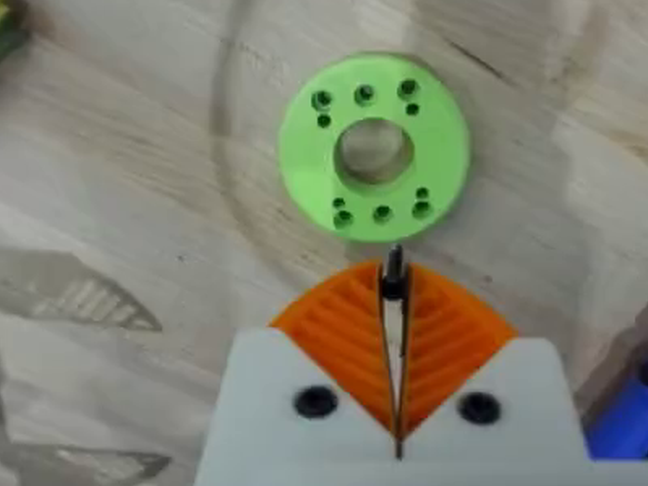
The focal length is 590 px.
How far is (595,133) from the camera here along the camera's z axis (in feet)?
0.901

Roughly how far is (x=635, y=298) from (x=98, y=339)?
0.304 meters

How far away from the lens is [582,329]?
0.320 m

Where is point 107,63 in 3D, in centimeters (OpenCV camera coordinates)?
(-10.0, -8.3, 28.8)

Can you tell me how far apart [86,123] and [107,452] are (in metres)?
0.214

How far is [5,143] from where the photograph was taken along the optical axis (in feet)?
1.018

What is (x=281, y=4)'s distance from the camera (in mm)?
267

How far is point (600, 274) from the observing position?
1.000 ft

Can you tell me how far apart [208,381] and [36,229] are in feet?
0.413

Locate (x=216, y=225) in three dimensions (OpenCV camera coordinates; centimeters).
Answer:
(-5.6, -0.9, 31.7)

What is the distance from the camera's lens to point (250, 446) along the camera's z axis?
0.448ft

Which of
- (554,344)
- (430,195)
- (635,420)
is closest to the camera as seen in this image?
(430,195)

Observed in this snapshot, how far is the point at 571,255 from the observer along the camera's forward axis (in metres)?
0.302

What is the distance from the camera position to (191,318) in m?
0.343

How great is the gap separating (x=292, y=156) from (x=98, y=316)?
0.157 meters

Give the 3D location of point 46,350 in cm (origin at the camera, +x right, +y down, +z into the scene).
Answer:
(-16.1, 6.3, 36.3)

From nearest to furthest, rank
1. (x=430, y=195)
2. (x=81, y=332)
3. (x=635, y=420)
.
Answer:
(x=430, y=195), (x=635, y=420), (x=81, y=332)

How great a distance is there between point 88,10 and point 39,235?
0.122m

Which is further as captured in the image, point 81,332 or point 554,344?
point 81,332

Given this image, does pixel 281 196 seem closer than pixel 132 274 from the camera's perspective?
Yes

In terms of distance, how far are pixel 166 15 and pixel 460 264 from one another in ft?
0.613

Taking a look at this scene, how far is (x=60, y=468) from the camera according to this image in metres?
0.403

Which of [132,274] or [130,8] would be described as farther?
[132,274]
